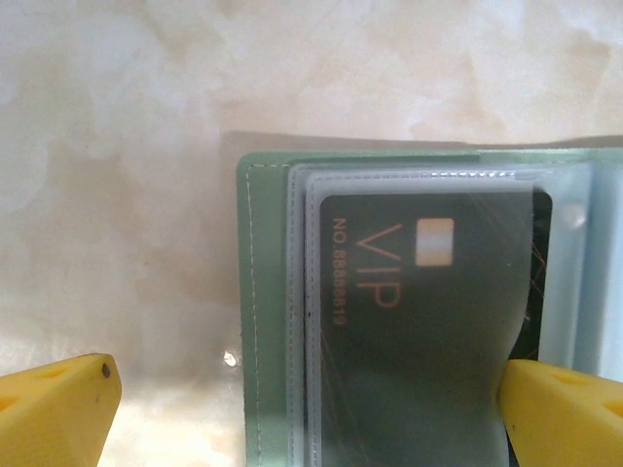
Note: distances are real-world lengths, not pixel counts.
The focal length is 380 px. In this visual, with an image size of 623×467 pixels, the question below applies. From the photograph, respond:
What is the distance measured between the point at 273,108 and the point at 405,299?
0.186ft

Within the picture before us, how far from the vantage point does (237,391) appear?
107mm

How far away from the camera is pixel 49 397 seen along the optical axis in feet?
0.231

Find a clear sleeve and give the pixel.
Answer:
[313,321]

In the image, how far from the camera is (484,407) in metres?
0.092

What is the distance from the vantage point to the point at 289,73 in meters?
0.095

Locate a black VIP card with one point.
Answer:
[428, 321]

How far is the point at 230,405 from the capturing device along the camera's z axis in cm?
10.8

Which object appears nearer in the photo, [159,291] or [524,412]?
[524,412]

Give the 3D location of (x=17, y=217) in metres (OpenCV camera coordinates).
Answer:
(-0.080, -0.005, 0.105)

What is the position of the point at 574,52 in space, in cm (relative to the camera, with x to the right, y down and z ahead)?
(6.4, -4.4, 8.9)

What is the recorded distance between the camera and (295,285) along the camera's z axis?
90 mm

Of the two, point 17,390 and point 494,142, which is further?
point 494,142

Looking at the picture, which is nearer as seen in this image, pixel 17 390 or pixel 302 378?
pixel 17 390

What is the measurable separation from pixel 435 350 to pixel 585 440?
31 millimetres

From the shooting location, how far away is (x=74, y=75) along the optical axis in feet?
0.322

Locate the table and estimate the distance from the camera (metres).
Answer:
[117,146], 0.100 metres

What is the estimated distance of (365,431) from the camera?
0.306 feet

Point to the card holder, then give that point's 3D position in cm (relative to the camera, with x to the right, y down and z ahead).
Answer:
(265, 292), at (-1.0, 1.3, 9.3)

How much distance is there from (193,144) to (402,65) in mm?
56
